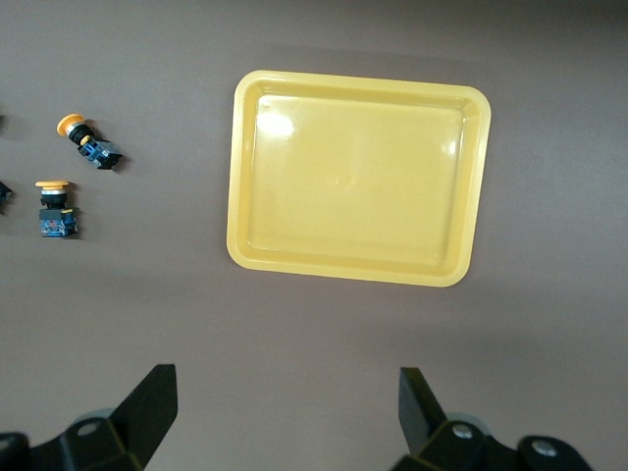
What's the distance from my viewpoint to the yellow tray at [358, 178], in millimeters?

532 mm

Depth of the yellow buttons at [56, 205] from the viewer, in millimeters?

536 mm

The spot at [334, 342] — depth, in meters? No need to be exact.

0.57 m

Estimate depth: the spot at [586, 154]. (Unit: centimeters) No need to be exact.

51 cm

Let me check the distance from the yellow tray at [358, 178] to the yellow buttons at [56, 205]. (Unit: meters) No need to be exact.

0.43 m

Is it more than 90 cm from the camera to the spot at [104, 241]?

no

